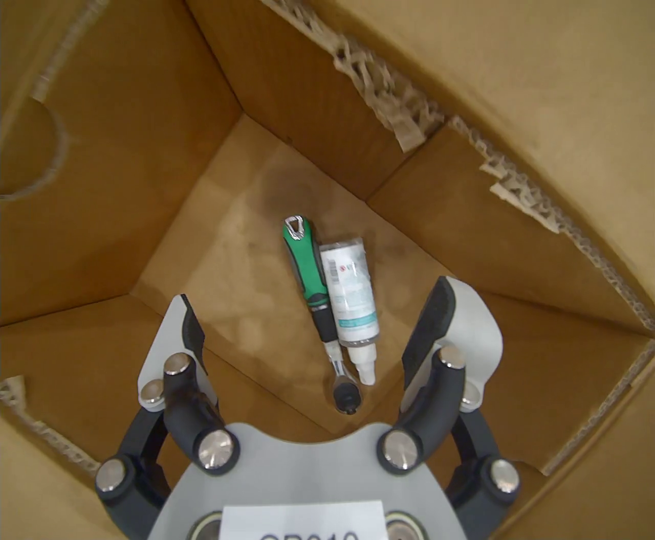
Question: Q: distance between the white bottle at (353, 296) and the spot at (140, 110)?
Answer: approx. 0.192 meters

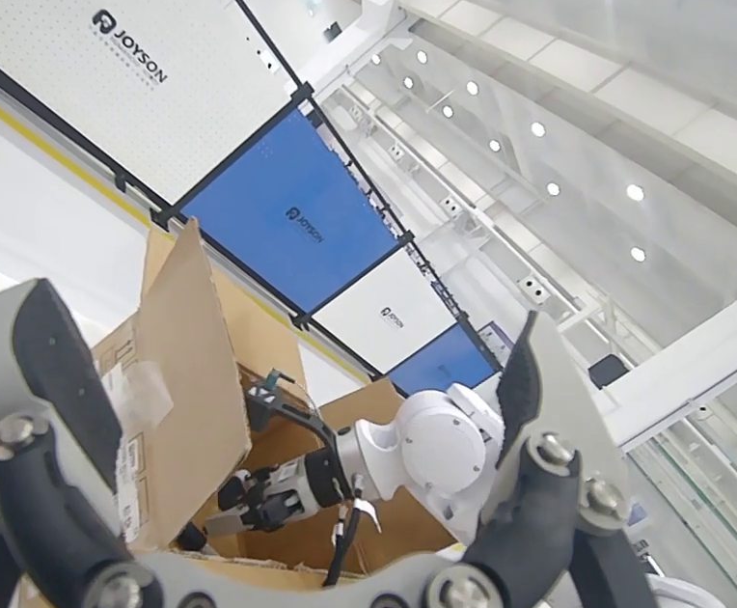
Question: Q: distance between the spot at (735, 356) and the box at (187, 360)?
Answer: approx. 7.587 meters

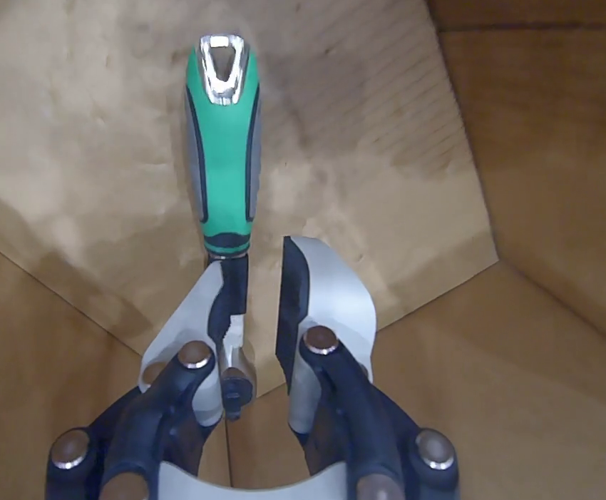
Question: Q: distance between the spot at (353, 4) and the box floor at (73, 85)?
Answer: approx. 0.117 meters

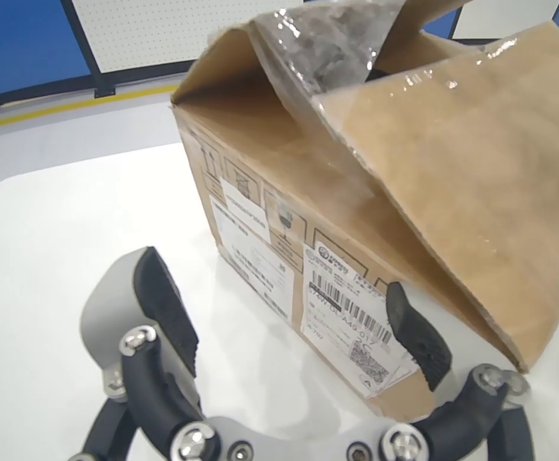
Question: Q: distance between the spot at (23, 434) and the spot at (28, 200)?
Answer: approx. 0.298 meters

